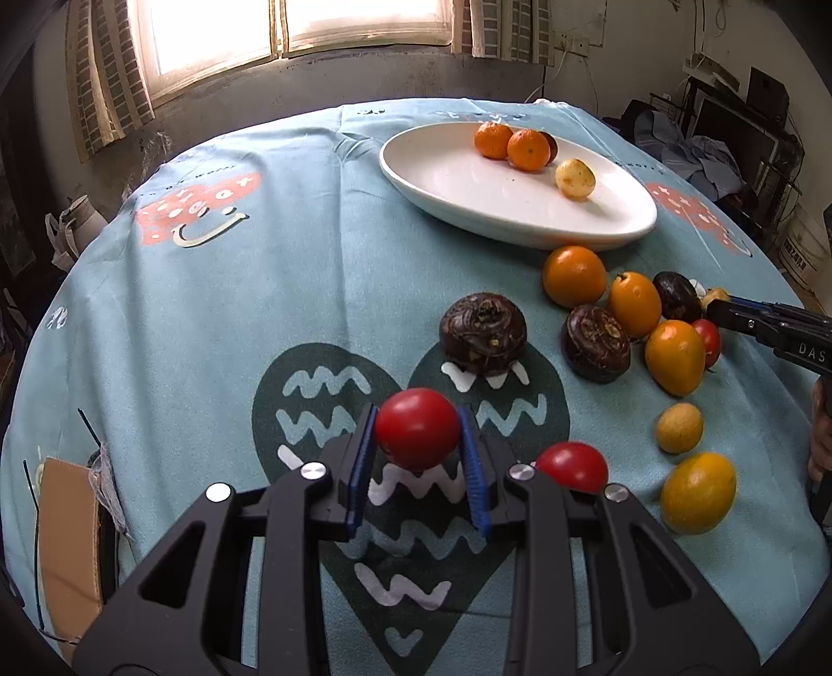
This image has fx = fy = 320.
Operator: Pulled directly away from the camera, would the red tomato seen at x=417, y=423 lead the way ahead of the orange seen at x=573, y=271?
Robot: No.
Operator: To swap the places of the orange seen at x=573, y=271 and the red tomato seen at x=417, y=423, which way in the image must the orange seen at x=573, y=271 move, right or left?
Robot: Left.
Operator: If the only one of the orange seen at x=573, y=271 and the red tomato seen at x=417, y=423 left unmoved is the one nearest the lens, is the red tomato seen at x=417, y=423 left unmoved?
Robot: Yes.
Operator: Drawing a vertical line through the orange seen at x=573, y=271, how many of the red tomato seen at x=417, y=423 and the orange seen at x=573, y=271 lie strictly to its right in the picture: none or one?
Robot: None.
